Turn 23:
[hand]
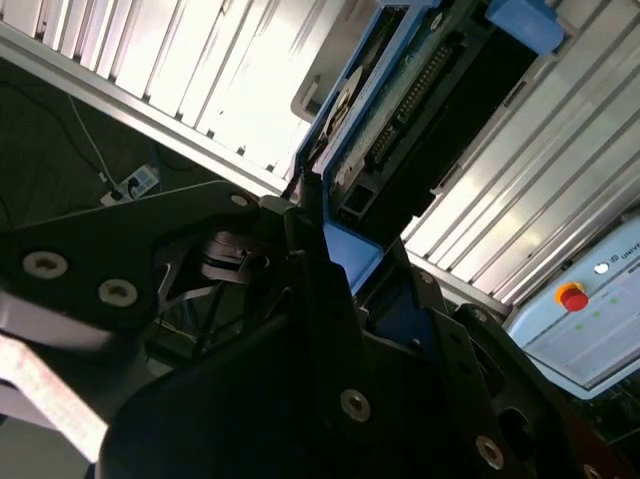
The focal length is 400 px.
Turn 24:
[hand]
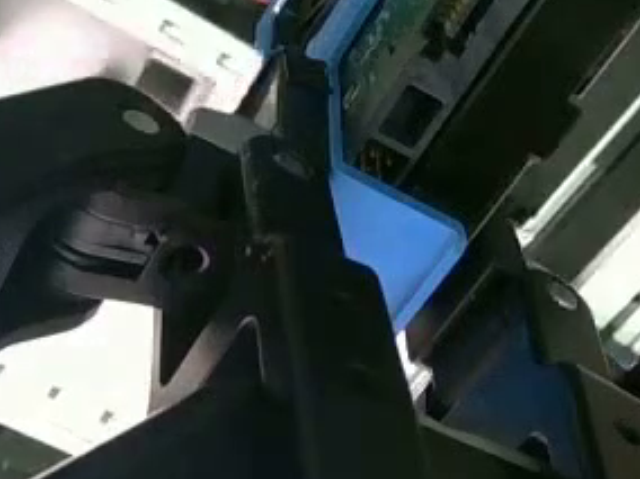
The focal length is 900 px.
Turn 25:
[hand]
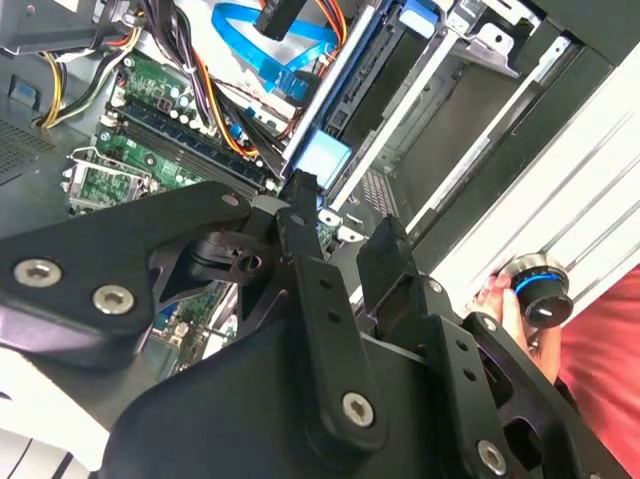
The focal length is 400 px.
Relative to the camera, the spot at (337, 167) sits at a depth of 21.3 cm.
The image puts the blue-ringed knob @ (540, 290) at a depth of 39.6 cm.
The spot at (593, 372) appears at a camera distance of 56.1 cm.
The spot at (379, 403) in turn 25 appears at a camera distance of 6.5 cm.
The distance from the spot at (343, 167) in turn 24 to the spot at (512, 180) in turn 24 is 2.8 cm.
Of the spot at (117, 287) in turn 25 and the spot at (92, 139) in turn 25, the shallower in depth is the spot at (117, 287) in turn 25.
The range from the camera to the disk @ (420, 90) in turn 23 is 11.3 cm.
